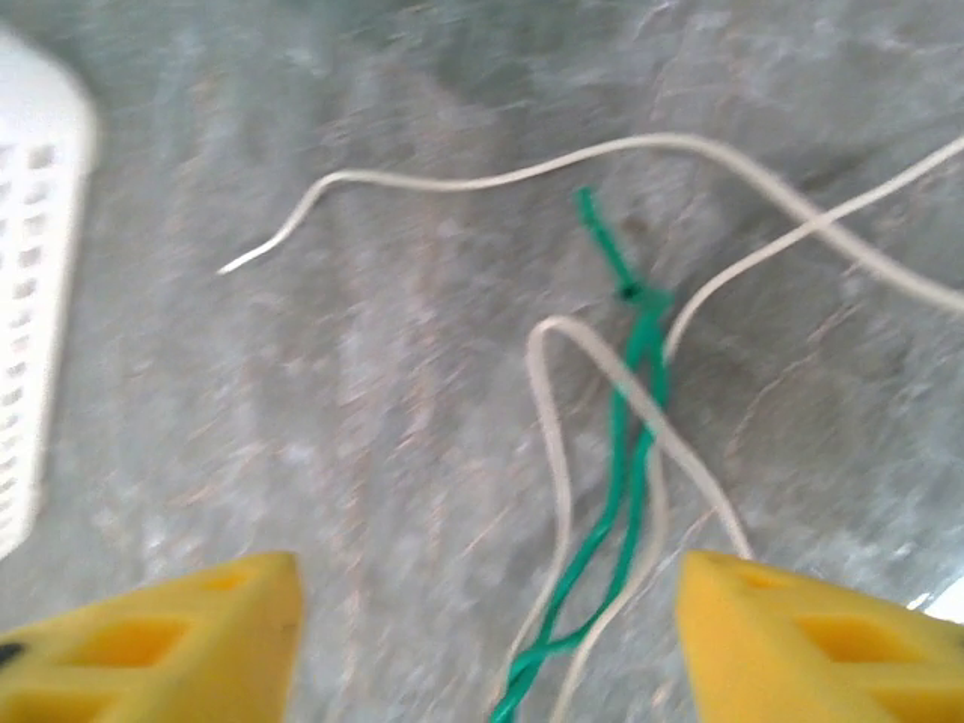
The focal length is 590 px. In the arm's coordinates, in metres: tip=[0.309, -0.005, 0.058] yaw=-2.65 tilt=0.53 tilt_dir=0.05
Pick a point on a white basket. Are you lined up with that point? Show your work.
White basket: at (48, 124)
Going straight down, the gripper lands at: (585, 472)
Error right in the image ~ -0.146 m
Error up in the image ~ 0.081 m
Image right, in the arm's axes = (cos(yaw), sin(yaw)) = (cos(-2.65), sin(-2.65)) = (-0.882, -0.472)
Image up, in the arm's axes = (-sin(yaw), cos(yaw)) = (0.472, -0.882)
Move = error right * image right + error up * image up = -0.146 * (-0.882, -0.472) + 0.081 * (0.472, -0.882) = (0.167, -0.003) m
Target = tip + move = (0.309, -0.005) + (0.167, -0.003) = (0.476, -0.008) m
Length of the move = sqrt(0.167**2 + (-0.003)**2) = 0.167 m
Lined up (within 0.02 m)? 0.167 >= 0.02, so no
